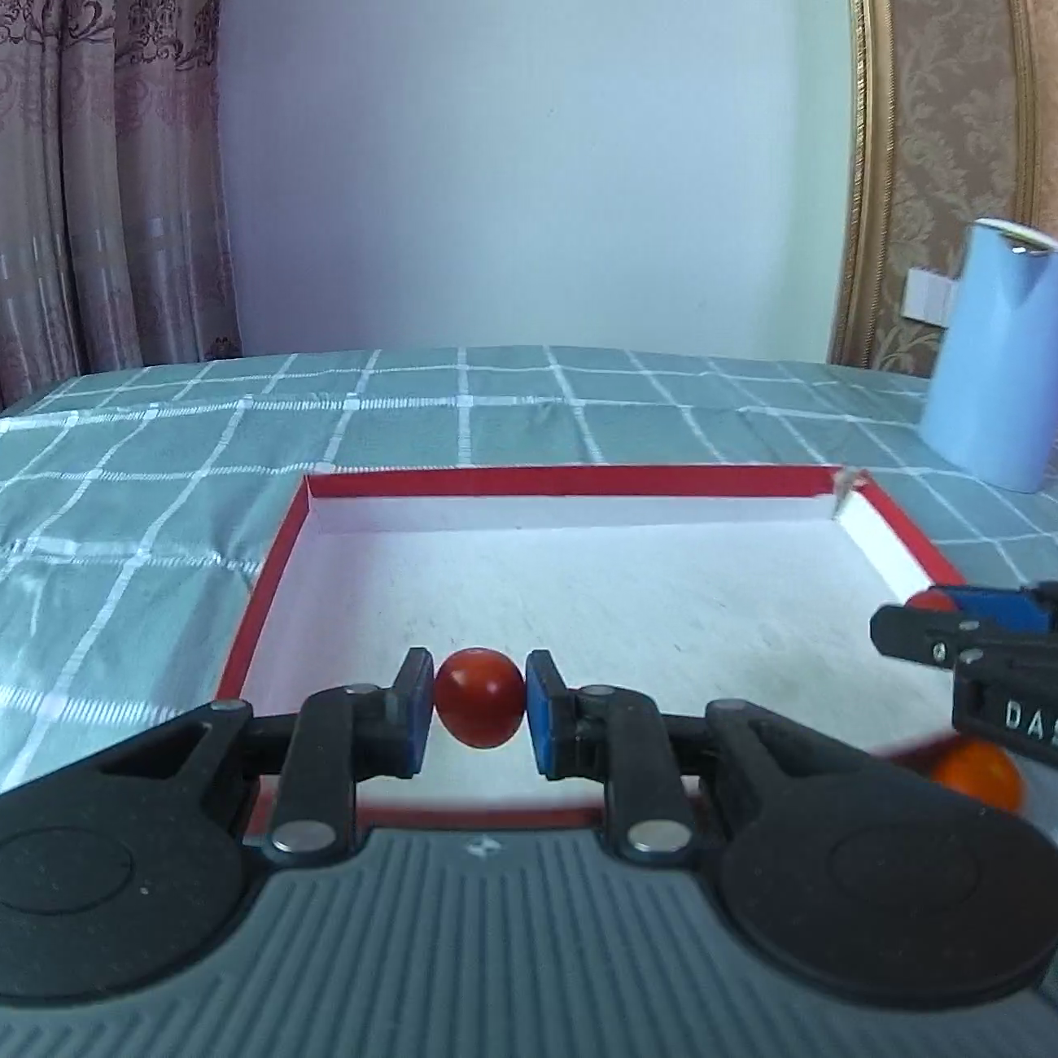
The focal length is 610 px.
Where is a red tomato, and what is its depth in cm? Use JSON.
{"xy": [479, 692], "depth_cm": 13.7}
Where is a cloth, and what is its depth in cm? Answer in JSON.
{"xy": [54, 601], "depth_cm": 26.0}
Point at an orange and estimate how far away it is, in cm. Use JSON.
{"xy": [977, 769], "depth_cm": 14.5}
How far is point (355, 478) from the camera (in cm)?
30.9
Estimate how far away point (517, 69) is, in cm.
88.3
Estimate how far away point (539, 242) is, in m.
1.049
